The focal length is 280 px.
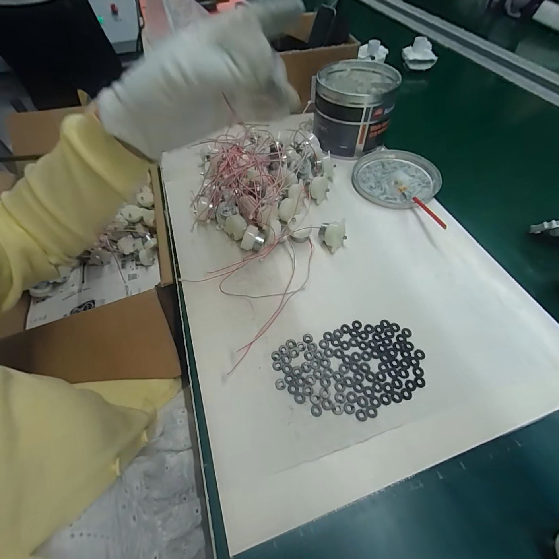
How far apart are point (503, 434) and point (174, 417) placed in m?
0.352

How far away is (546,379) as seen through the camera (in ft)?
0.907

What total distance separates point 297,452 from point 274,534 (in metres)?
0.058

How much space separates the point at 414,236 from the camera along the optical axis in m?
0.381

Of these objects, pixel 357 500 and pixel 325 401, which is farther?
pixel 325 401

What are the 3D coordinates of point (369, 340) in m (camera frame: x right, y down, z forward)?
(0.096, 0.065, 0.304)

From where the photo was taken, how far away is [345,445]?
250 millimetres

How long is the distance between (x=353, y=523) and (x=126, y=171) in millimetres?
349

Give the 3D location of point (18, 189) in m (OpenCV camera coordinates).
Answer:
(-0.257, -0.089, 0.280)

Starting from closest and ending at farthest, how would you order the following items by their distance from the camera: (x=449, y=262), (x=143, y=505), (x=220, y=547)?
(x=220, y=547) < (x=143, y=505) < (x=449, y=262)

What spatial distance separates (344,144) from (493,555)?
0.498m

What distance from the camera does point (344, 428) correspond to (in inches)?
10.14

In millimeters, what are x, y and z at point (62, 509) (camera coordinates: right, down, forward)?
(-137, 145, 180)

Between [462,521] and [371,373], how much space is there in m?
0.124

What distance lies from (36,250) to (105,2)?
144.7cm

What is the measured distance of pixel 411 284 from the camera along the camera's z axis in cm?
34.7

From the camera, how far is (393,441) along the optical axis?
0.251m

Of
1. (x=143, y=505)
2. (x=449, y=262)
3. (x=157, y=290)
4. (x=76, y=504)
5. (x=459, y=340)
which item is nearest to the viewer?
(x=76, y=504)

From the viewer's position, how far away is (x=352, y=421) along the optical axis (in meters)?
0.261

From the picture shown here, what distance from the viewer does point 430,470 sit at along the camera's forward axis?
238 millimetres

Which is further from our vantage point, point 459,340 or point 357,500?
point 459,340

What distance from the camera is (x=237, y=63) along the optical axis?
185mm

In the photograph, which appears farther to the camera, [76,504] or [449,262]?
[449,262]
